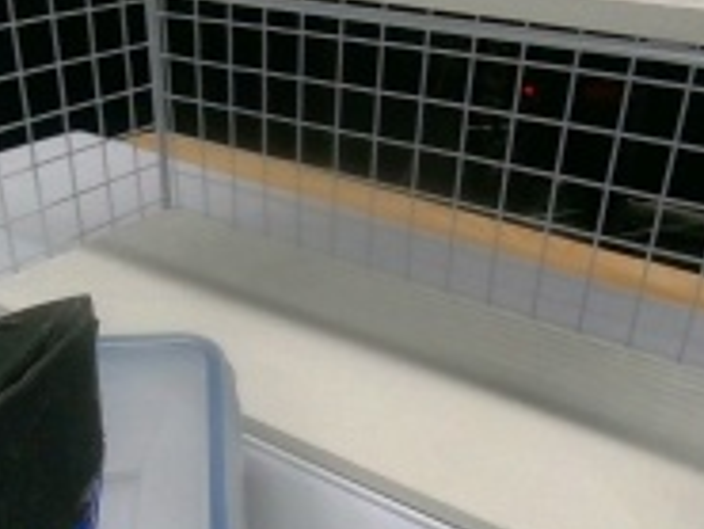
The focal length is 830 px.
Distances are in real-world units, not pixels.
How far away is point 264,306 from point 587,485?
197 mm

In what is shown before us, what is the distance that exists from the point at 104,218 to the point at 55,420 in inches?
20.02

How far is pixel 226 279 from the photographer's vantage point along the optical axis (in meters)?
0.47

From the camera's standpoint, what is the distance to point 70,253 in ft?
1.62

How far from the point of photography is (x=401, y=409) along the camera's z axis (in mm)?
363

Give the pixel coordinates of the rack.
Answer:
(447, 176)

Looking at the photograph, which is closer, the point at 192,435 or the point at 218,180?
the point at 192,435

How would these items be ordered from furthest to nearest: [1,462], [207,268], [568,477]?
[207,268] → [568,477] → [1,462]

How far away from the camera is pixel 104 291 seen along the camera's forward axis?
1.487 ft

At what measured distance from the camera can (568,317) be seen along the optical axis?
0.46 metres

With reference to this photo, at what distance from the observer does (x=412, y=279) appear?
501 millimetres

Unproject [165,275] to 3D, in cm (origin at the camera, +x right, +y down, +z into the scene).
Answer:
(-10.6, 0.7, 47.1)

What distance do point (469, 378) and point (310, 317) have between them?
9.4 centimetres

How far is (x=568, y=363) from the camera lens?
40.2cm

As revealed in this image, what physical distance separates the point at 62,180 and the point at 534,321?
387 millimetres

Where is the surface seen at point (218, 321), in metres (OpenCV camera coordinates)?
(-0.069, 0.030, 0.429)

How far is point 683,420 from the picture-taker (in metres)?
0.36

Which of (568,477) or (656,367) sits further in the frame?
(656,367)
